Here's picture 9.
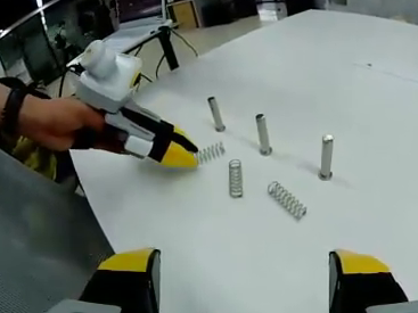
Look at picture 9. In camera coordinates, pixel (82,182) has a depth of 39.3cm.
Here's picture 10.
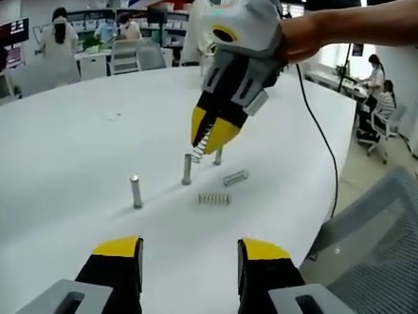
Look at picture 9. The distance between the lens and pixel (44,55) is 459.7cm.
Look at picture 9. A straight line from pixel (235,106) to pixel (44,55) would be 637.6cm long.
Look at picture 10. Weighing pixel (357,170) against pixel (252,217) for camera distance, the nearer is pixel (252,217).
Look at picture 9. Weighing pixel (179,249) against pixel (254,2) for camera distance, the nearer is pixel (179,249).
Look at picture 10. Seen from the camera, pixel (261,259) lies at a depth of 8.3cm.
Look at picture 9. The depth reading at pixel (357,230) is 19.7cm.
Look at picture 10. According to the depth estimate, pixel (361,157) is 229.4cm from the camera.
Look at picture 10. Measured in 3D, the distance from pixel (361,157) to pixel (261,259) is 311.8cm.
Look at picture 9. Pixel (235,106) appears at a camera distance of 42.8cm.
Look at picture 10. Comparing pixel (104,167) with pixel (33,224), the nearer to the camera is pixel (33,224).
